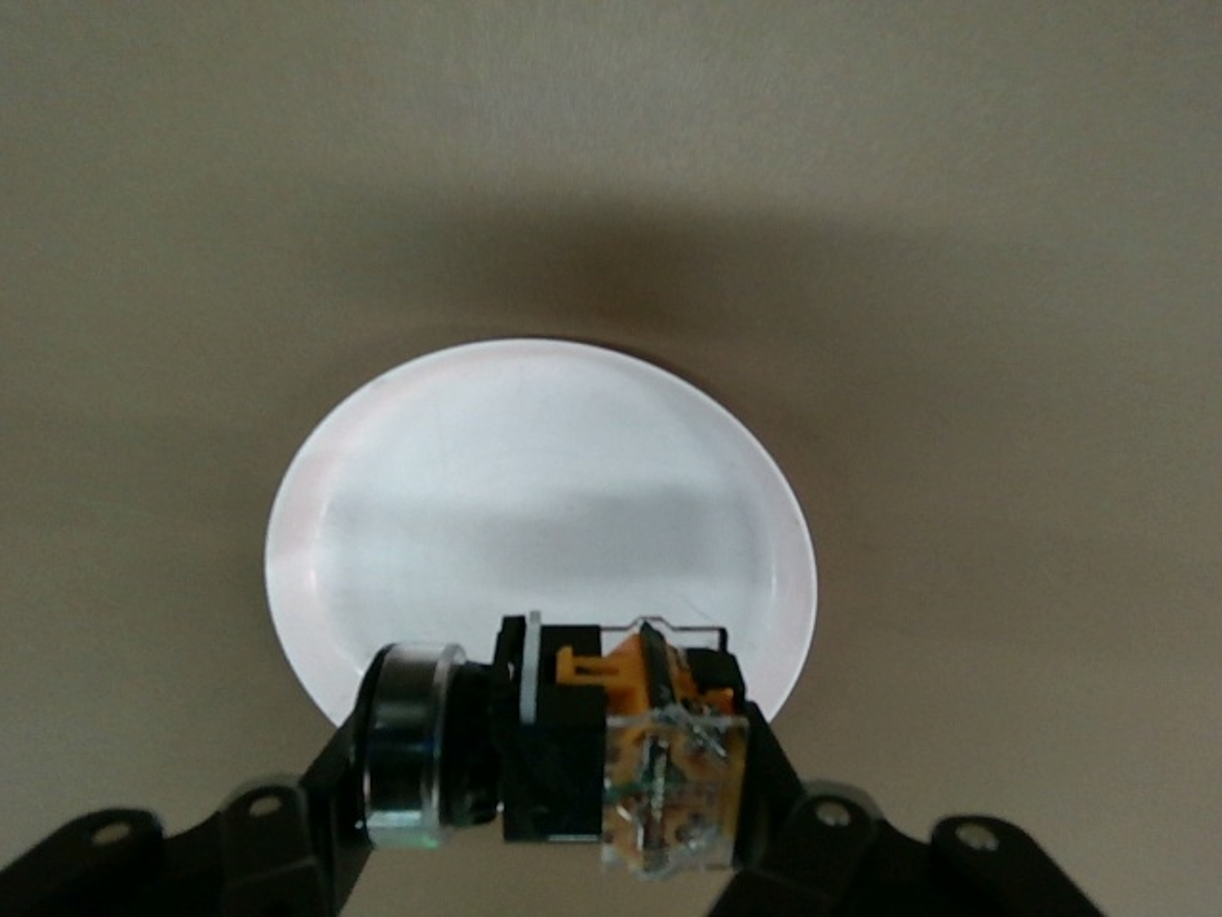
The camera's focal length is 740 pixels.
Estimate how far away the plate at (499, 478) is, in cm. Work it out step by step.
Physical size ≈ 17.4 cm
Edges: (267, 534), (804, 526)
Apparent size = √((804 - 267)² + (534 - 526)²) = 537 px
Distance from the camera = focal length × physical size / apparent size = 740 × 17.4 / 537 = 24.0 cm
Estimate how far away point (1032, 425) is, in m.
0.238
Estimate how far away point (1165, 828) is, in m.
0.295
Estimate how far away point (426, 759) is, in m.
0.121
